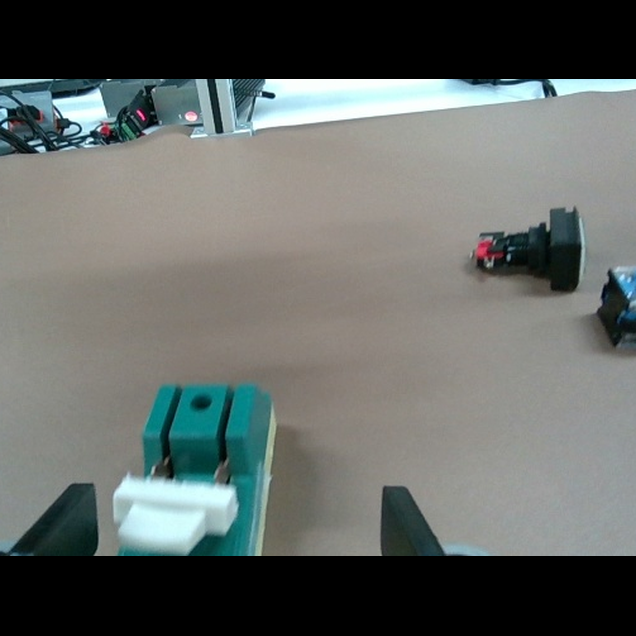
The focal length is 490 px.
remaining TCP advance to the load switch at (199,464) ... 0.019 metres
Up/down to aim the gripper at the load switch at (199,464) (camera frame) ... up
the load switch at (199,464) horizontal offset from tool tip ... 0.016 metres to the left
